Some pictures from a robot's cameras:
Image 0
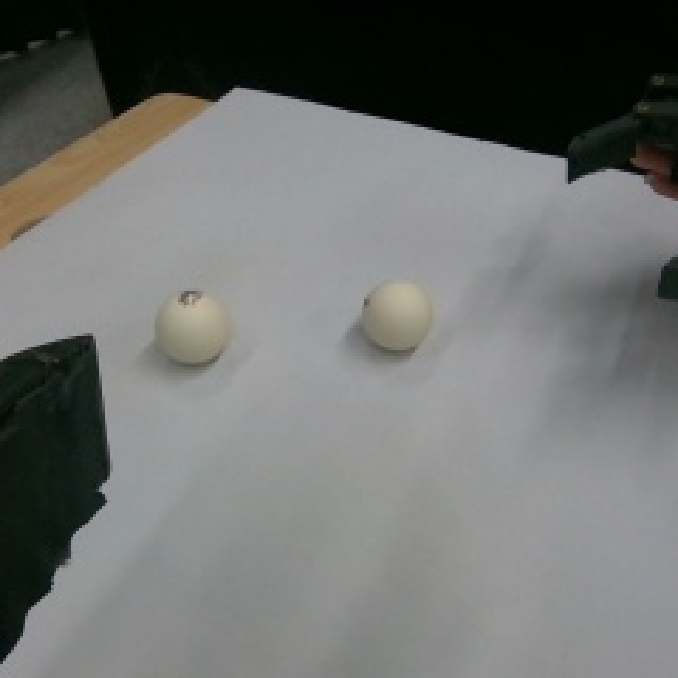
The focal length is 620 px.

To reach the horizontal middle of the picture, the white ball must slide right.
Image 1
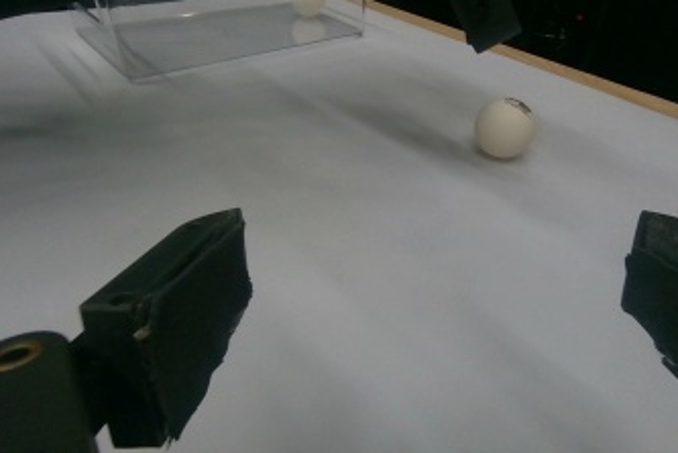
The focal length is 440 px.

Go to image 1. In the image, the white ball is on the right.
